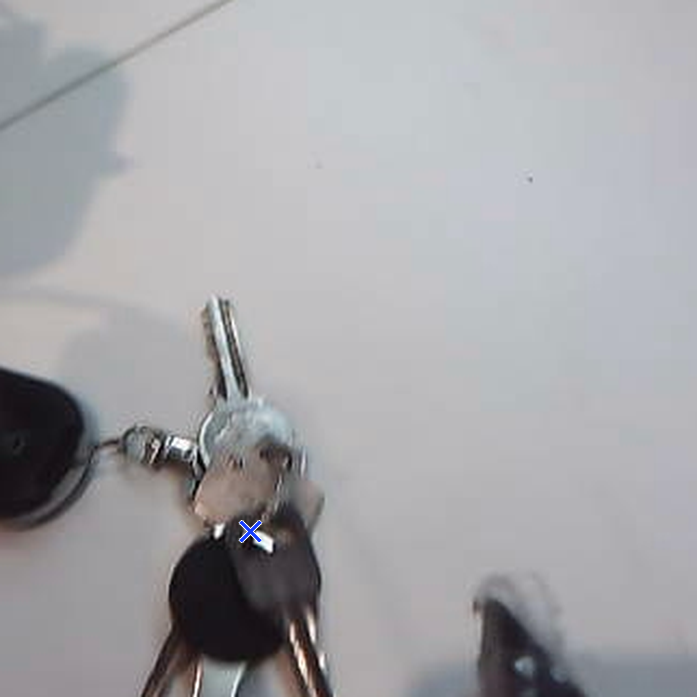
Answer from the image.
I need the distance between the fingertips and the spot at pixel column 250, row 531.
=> 122 millimetres
